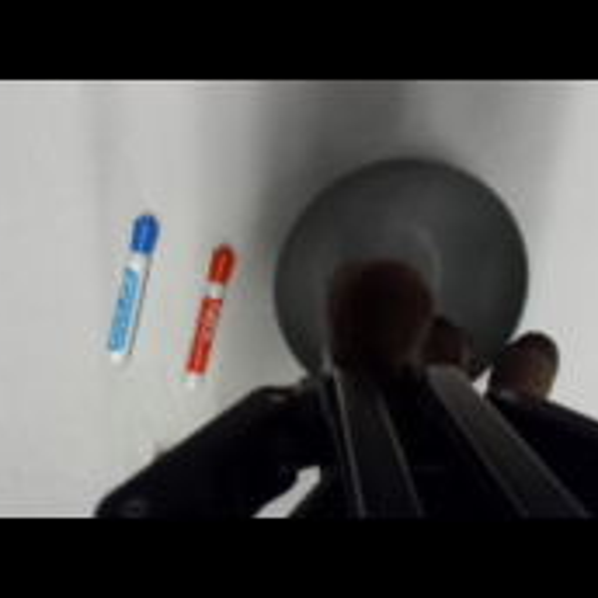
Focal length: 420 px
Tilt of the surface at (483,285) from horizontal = 57°
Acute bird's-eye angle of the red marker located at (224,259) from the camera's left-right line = 74°
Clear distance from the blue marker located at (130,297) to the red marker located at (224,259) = 47 millimetres
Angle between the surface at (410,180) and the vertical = 28°
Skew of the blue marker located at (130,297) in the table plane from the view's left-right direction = 74°
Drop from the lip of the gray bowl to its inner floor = 55 millimetres
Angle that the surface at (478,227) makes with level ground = 62°
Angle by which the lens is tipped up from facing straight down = 11°
